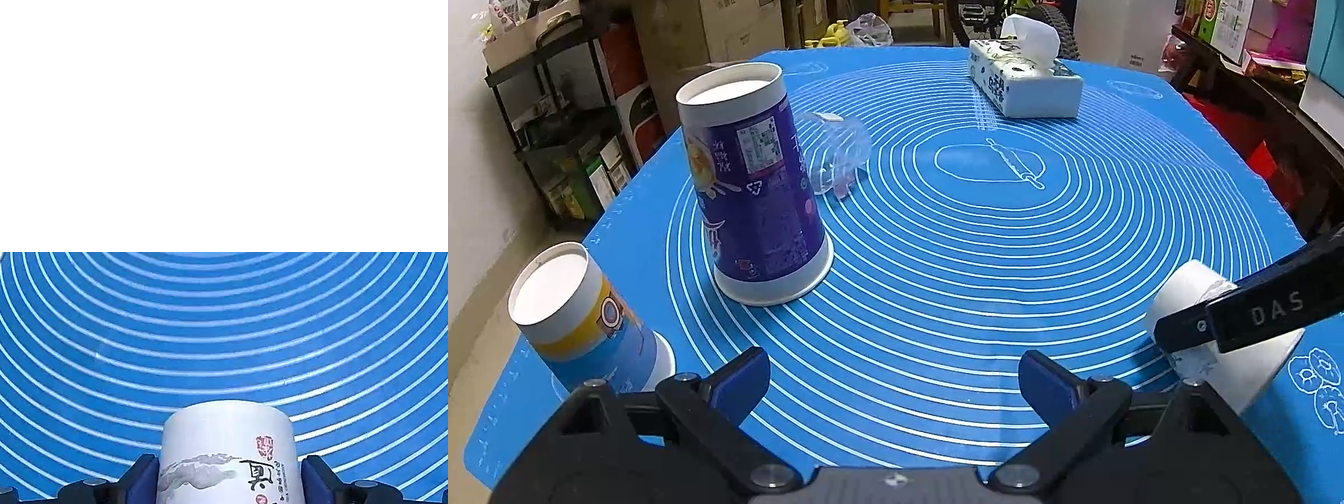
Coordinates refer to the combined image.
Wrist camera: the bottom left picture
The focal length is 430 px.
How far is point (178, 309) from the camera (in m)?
0.225
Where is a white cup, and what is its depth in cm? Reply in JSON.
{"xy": [231, 496], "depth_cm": 10.9}
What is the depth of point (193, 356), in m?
0.212
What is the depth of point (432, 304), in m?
0.214
